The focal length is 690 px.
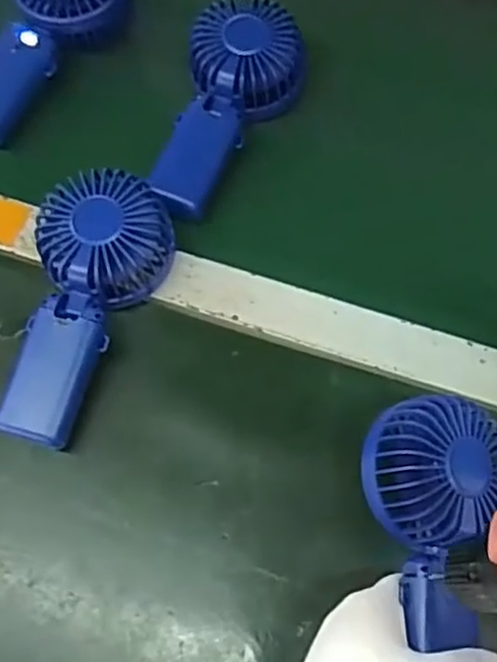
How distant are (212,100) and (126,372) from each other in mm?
213

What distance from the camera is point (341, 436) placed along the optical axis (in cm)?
43.3

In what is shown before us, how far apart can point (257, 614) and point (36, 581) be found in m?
0.132

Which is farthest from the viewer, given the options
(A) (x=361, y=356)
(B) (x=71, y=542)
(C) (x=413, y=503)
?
(A) (x=361, y=356)

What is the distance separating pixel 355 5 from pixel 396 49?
0.053m

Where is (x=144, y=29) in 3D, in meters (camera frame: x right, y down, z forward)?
(-0.089, -0.259, 0.624)

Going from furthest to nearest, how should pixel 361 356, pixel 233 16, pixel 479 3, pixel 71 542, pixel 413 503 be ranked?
1. pixel 479 3
2. pixel 233 16
3. pixel 361 356
4. pixel 71 542
5. pixel 413 503

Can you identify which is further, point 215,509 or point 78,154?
point 78,154

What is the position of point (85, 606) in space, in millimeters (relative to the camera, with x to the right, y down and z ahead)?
(-96, 162, 398)

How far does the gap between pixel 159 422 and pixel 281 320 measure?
0.106m

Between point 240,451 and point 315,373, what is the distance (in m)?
0.071

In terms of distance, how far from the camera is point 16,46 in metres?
0.531

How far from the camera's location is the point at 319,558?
16.04 inches

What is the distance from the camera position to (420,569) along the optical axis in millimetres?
357

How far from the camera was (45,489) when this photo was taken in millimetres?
420

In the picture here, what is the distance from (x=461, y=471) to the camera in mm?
367

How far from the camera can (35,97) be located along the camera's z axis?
0.538 metres

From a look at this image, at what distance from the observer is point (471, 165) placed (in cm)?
65.1

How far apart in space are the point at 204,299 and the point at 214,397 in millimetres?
69

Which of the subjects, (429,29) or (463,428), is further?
(429,29)

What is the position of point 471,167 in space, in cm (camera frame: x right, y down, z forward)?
(20.8, -15.2, 65.1)

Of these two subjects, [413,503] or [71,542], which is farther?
[71,542]

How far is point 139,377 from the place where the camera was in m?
0.455
